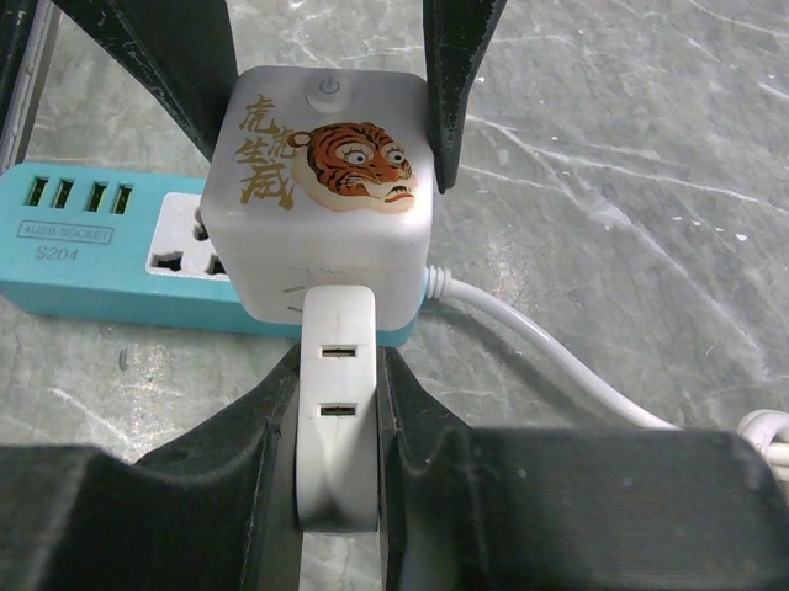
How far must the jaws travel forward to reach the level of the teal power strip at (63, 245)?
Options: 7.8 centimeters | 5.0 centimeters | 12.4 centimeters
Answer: 5.0 centimeters
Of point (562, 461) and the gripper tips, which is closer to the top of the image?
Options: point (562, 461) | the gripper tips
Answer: the gripper tips
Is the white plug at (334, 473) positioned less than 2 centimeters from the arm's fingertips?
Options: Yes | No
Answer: No
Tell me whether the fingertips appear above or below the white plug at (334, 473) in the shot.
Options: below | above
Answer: above
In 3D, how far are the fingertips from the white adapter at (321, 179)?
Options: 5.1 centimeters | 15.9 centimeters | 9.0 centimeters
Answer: 5.1 centimeters
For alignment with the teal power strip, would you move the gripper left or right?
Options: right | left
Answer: left
